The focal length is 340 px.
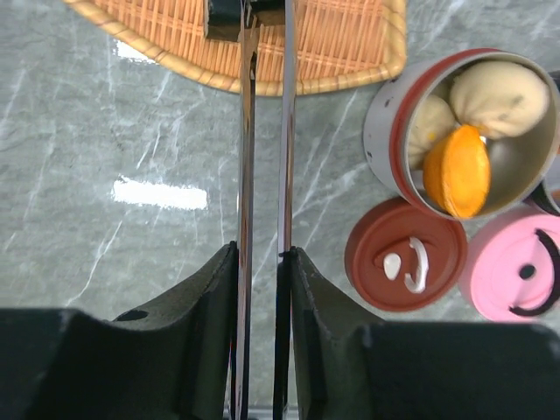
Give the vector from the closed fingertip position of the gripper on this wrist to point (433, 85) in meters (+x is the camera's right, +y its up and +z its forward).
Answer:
(0.100, 0.094, 0.056)

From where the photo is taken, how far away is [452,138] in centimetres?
21.9

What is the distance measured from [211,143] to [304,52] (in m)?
0.101

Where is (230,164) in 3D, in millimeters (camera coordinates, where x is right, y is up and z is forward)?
(-40, 39, 287)

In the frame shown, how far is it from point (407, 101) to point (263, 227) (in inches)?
6.14

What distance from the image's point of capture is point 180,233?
11.83 inches

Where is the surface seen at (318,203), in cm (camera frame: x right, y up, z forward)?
(3.5, 0.8, 30.7)

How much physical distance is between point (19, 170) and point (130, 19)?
0.491 ft

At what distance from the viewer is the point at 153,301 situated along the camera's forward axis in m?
0.086

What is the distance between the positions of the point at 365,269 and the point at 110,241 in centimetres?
22.9

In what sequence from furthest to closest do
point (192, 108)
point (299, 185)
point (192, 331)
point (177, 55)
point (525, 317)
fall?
point (525, 317) → point (299, 185) → point (192, 108) → point (177, 55) → point (192, 331)

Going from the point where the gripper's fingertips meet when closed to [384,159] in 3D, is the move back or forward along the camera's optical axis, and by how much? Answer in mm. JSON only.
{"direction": "forward", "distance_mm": 96}

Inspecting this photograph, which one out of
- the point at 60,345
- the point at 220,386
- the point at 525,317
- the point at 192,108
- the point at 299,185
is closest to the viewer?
the point at 60,345

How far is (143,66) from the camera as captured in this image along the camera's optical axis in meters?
0.256

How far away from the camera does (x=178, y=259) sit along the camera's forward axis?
0.308 metres

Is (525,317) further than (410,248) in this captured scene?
Yes

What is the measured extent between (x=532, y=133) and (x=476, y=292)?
167mm

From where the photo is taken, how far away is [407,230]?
310 millimetres

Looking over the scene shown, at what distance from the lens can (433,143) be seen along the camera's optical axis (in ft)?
0.809

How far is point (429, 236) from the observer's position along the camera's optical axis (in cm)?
31.5

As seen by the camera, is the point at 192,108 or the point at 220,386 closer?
the point at 220,386

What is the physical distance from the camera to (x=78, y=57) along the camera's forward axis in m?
0.249

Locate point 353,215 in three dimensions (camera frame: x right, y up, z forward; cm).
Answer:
(6.9, -0.3, 31.5)

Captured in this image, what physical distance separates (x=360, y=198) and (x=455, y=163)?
9.1cm

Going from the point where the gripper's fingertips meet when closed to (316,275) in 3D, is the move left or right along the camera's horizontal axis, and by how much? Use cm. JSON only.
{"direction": "right", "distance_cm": 1.8}

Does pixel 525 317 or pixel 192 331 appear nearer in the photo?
pixel 192 331

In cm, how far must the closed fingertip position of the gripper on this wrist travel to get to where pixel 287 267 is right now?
2.0
